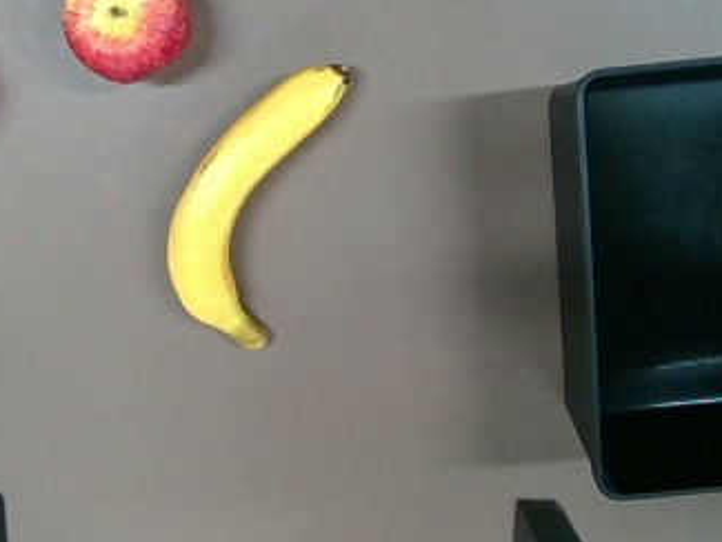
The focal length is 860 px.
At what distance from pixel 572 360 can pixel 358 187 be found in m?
0.173

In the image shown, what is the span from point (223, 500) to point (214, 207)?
0.714ft

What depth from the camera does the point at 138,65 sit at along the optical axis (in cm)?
48.6

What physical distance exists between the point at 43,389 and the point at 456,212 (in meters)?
0.308

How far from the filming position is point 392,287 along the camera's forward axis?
57.8 centimetres

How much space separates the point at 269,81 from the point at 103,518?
330 mm

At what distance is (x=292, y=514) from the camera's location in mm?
614

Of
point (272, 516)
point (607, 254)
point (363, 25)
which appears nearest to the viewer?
point (363, 25)

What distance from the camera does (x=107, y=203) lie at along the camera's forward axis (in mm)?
562

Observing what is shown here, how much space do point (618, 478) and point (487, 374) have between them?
0.386 feet

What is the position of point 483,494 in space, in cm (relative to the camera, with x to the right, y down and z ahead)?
(8.4, 15.4, 61.3)

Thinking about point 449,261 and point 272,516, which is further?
point 272,516

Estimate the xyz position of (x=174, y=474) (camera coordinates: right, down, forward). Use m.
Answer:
(-0.131, 0.142, 0.606)

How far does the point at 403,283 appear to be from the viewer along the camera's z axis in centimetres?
57.8

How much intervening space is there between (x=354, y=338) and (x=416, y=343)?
0.042 m

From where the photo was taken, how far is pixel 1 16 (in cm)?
53.4

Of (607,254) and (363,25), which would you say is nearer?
(363,25)

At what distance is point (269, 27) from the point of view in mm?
539

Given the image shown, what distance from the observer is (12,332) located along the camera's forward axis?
1.906 ft

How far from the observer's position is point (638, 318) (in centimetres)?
58.6

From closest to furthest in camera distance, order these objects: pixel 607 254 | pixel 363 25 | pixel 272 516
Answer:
pixel 363 25 < pixel 607 254 < pixel 272 516

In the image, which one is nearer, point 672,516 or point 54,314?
point 54,314

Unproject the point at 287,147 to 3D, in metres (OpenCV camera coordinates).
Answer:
(-0.045, -0.076, 0.524)
